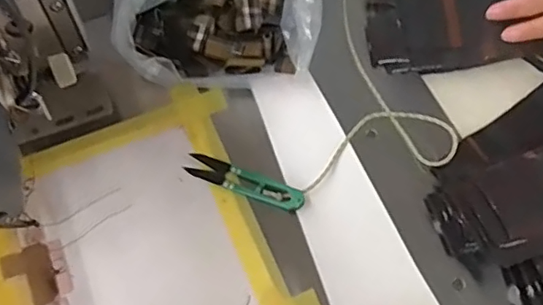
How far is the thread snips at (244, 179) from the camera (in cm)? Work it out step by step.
Opposite edges: (191, 157), (305, 201)
Actual span ≈ 10.3 cm
Span in pixels = sqrt((305 - 191)^2 + (201 - 157)^2) = 122 px
Focal length ≈ 560 px
Depth = focal length * actual span / span in pixels = 560 * 10.3 / 122 = 47.3 cm
